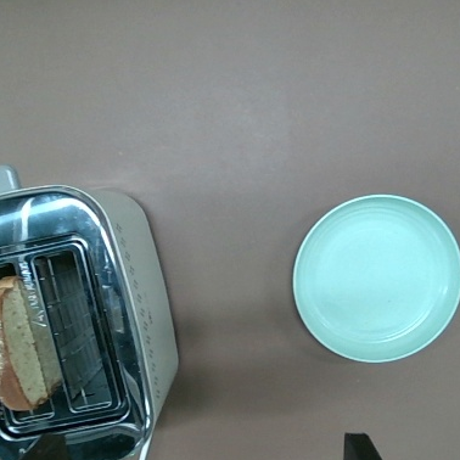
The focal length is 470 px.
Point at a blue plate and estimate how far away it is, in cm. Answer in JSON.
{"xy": [376, 279], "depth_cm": 56.5}
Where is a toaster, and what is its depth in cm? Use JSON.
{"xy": [79, 247], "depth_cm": 38.8}
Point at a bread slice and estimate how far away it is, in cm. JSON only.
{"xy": [22, 363], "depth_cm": 36.7}
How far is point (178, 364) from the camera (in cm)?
56.7
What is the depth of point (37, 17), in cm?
53.6
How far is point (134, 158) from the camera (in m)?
0.556
